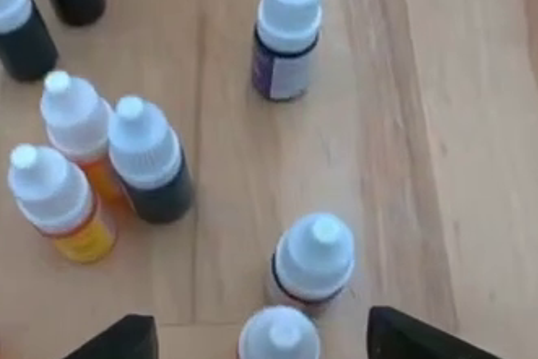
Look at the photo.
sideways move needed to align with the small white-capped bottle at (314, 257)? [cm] 1.0 cm to the right
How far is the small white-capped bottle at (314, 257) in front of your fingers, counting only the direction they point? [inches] 0.2 in
